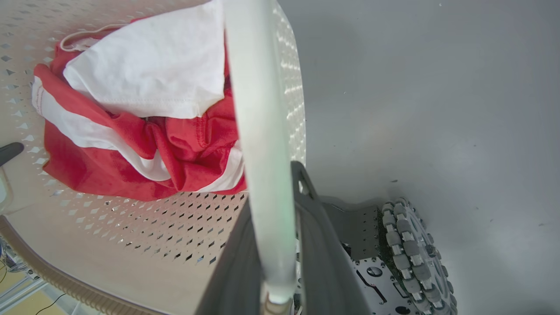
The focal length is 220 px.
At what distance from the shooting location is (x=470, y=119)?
37.5 cm

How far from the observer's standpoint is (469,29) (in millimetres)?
322

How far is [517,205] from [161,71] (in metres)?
0.653

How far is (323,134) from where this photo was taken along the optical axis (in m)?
0.470

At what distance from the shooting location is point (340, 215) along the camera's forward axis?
0.545 m

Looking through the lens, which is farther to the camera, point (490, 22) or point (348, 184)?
point (348, 184)

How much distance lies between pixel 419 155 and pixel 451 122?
0.082 meters

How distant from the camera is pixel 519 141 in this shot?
0.364 meters

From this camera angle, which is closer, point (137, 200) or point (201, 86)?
point (201, 86)

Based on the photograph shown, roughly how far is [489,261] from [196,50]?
733mm

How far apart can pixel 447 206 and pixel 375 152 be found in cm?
20.4

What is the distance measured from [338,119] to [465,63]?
0.223 m

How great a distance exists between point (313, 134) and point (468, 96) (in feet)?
0.920

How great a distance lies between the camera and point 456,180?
43.1 centimetres

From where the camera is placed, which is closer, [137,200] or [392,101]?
[137,200]

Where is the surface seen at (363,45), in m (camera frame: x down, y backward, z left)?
(-0.190, -0.380, -0.150)

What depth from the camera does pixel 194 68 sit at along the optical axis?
0.608 ft

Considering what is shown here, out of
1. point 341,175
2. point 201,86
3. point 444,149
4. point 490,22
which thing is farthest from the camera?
point 341,175

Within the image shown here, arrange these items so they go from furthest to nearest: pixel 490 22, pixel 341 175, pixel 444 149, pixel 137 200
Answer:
pixel 341 175
pixel 444 149
pixel 490 22
pixel 137 200

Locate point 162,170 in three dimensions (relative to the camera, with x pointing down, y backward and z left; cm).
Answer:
(1.8, -22.2, 11.9)

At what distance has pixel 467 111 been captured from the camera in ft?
1.220

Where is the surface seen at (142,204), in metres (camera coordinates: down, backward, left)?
(0.060, -0.251, 0.159)

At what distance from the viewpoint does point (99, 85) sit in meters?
0.183
